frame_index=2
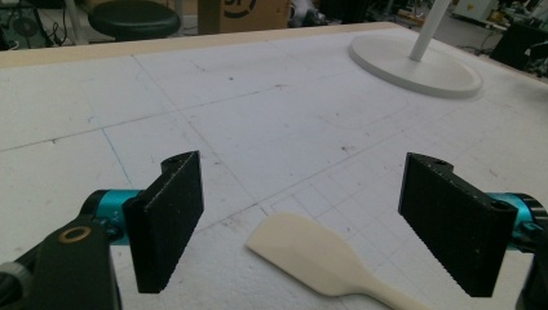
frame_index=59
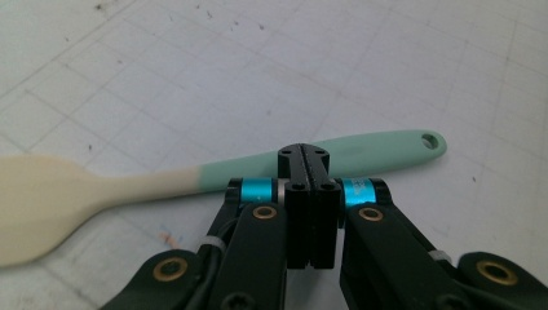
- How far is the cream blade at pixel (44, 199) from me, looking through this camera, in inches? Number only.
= 4.1
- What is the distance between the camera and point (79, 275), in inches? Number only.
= 3.7
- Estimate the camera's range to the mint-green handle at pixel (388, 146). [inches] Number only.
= 4.7
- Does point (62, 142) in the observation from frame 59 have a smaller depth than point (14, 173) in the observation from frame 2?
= yes
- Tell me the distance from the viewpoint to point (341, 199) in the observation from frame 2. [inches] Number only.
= 8.1
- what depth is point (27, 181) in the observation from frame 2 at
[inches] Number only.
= 6.9
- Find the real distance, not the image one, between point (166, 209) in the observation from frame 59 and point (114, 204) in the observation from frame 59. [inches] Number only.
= 0.8
